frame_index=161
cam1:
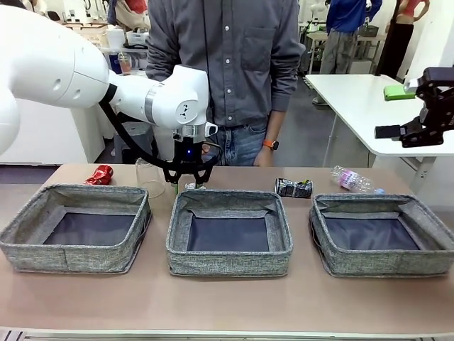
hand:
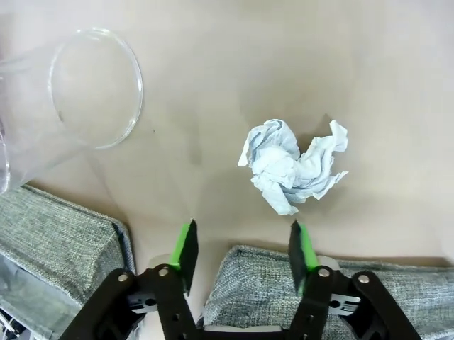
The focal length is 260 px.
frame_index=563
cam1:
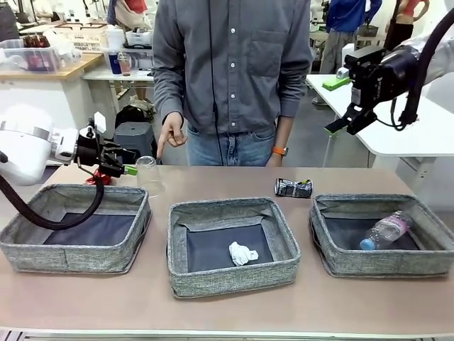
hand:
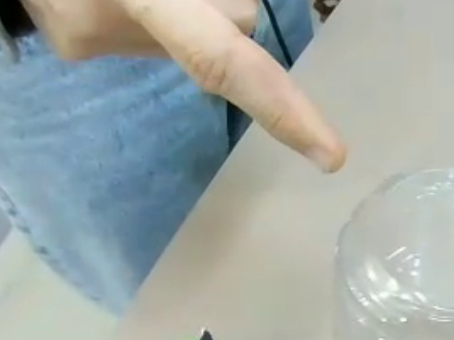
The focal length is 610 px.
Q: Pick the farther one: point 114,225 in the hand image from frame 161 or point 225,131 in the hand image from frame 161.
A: point 114,225 in the hand image from frame 161
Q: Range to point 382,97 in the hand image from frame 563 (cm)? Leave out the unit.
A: 38.0
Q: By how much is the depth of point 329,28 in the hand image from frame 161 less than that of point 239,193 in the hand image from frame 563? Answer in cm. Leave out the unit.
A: 21.2
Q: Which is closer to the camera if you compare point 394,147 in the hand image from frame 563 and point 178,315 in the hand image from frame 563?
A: point 178,315 in the hand image from frame 563
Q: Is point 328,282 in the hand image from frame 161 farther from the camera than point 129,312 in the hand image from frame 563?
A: Nope.
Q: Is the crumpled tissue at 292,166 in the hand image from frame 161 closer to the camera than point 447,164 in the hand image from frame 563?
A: Yep.
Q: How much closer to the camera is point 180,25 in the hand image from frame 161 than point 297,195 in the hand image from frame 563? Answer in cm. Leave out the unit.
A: 19.8
